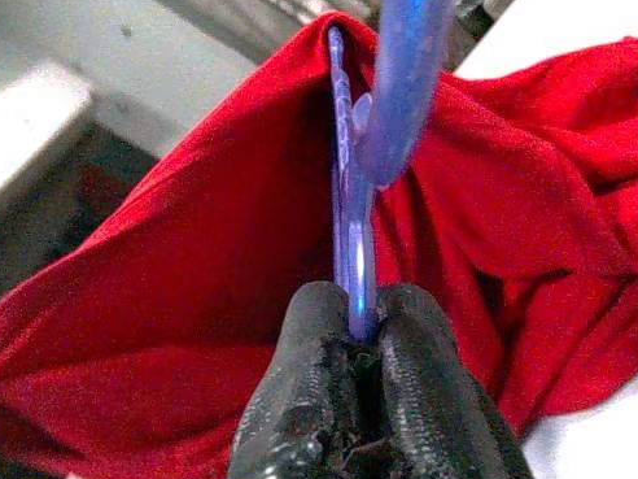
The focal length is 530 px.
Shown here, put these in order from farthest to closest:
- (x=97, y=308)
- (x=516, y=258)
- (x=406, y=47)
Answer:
(x=516, y=258) → (x=97, y=308) → (x=406, y=47)

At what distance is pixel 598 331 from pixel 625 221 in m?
0.047

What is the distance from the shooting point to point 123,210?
15.8cm

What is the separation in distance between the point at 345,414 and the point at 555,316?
0.202 meters

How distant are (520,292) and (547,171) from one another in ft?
0.250

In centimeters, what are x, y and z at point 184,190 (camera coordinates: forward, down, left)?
(15.8, -1.5, 4.0)

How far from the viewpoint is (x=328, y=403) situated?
2.44 inches

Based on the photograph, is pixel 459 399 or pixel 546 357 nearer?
pixel 459 399

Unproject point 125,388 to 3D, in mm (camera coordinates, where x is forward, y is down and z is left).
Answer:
(175, 51, 66)

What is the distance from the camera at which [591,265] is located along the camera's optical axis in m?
0.212

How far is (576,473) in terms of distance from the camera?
205 millimetres

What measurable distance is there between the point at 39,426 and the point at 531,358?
20.3 centimetres

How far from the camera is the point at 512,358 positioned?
9.67 inches

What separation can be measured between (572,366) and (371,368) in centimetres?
18.9

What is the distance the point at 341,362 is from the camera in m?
0.069

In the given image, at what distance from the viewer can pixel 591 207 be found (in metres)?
0.196

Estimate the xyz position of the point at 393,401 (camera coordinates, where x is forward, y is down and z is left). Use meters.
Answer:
(0.063, 0.020, -0.009)

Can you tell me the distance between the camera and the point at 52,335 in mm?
167

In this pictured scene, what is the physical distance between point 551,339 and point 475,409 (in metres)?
0.194

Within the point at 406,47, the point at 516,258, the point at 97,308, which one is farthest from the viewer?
the point at 516,258

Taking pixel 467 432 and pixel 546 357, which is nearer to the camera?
pixel 467 432

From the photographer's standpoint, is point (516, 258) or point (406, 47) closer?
point (406, 47)

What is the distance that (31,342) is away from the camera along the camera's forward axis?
0.544ft
